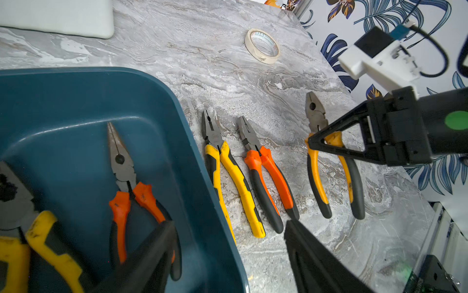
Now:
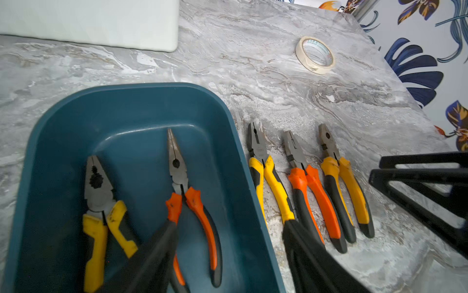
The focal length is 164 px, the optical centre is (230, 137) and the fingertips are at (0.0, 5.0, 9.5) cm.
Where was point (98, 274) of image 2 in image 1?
out of view
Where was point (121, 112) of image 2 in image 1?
[38, 105]
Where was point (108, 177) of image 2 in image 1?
[25, 185]
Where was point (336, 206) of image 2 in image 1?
[287, 181]
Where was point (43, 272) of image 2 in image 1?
out of view
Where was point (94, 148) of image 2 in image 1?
[2, 152]
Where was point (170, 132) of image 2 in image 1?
[110, 126]
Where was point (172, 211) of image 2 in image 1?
[118, 211]
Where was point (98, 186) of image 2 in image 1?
[9, 198]
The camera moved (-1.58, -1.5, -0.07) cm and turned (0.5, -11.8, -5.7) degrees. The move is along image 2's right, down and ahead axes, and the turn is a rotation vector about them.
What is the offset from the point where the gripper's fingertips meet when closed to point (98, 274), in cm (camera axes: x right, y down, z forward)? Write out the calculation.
In image 1: out of view, so can't triangulate
Estimated depth ≈ 13.7 cm
Right of the camera ≈ -11.0 cm
Down from the camera ≈ 10.7 cm
Offset = (right, down, depth) - fingertips = (-11.0, 10.7, 13.7) - (0.0, 5.0, 9.5) = (-11.0, 5.7, 4.2) cm
Would closing now pinch that exact spot? no
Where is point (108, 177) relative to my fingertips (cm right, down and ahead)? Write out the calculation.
In image 1: (25, 185)
Lens distortion: small
With the camera's turn undone = (25, 185) rotated by (-0.5, 11.8, 5.7) degrees = (92, 162)
Disparity in x = 92 - 108 = -16 px
Pixels from centre = 92 - 230 = -138 px
Depth = (focal length × move right - pixels from centre × move ahead) / disparity = (164 × (-1.58) - (-138) × (-0.07)) / (-16) = (-259.12 - 9.66) / (-16) = -268.78 / (-16) = 16.8 cm
Right of the camera ≈ -12.6 cm
Down from the camera ≈ 3.8 cm
Offset = (right, down, depth) - fingertips = (-12.6, 3.8, 16.8) - (0.0, 5.0, 9.5) = (-12.6, -1.2, 7.3) cm
Would closing now pinch that exact spot? no
